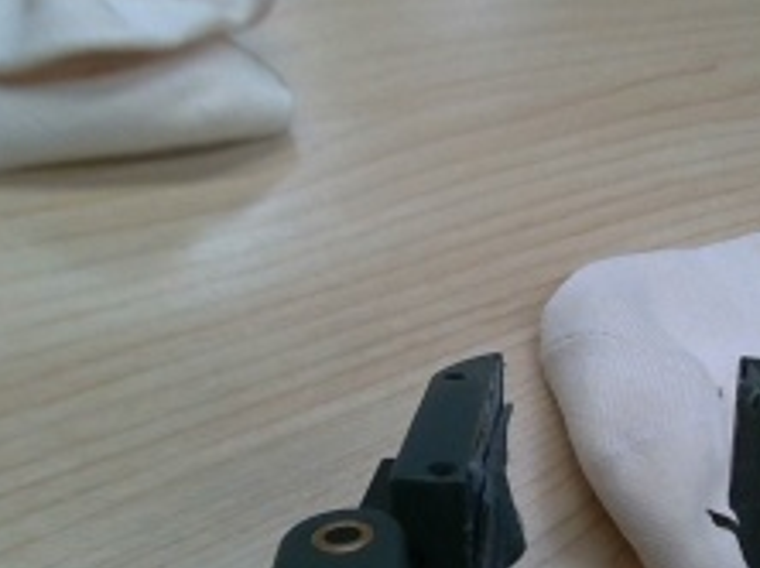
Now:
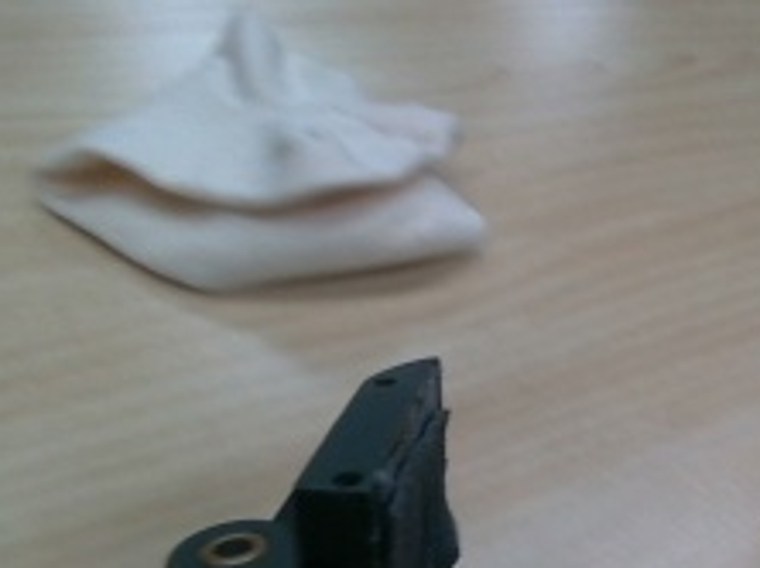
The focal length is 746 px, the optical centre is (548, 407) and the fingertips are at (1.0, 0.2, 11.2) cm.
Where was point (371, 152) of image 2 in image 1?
[146, 11]
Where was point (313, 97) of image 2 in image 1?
out of view
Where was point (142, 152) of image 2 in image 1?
out of view
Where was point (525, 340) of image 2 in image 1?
[337, 234]
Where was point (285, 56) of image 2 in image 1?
out of view
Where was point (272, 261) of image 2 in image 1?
[22, 141]
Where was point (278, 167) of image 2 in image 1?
[23, 24]
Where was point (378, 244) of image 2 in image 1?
[157, 123]
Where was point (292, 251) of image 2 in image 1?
[48, 128]
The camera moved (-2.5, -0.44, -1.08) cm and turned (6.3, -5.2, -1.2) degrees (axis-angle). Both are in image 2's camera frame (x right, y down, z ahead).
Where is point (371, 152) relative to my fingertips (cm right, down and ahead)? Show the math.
In image 1: (146, 11)
Lens distortion: small
Without the rotation = (146, 11) rotated by (-6.3, 5.2, 1.2) degrees = (253, 118)
Disparity in x = 253 - 371 = -118 px
Pixels from centre = 253 - 548 = -295 px
Depth = (focal length * move right - pixels from centre * move ahead) / disparity = (746 * (-2.5) - (-295) * (-1.08)) / (-118) = (-1865 - 318.6) / (-118) = -2183.6 / (-118) = 18.5 cm
Right of the camera = (x - centre x) * depth / focal length = (371 - 548) * 18.5 / 746 = -4.4 cm
Down from the camera = (y - centre y) * depth / focal length = (152 - 407) * 18.5 / 746 = -6.3 cm
Offset = (right, down, depth) - fingertips = (-4.4, -6.3, 18.5) - (1.0, 0.2, 11.2) = (-5.4, -6.5, 7.3) cm
Would closing now pinch that exact spot? no
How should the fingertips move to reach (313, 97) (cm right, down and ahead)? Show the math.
In image 1: out of view, so can't triangulate
Estimated depth ~ 21.2 cm
Right of the camera = (x - centre x) * depth / focal length = (313 - 548) * 21.2 / 746 = -6.7 cm
Down from the camera = (y - centre y) * depth / focal length = (97 - 407) * 21.2 / 746 = -8.8 cm
Offset = (right, down, depth) - fingertips = (-6.7, -8.8, 21.2) - (1.0, 0.2, 11.2) = (-7.7, -9.0, 10.0) cm
Would closing now pinch that exact spot? no
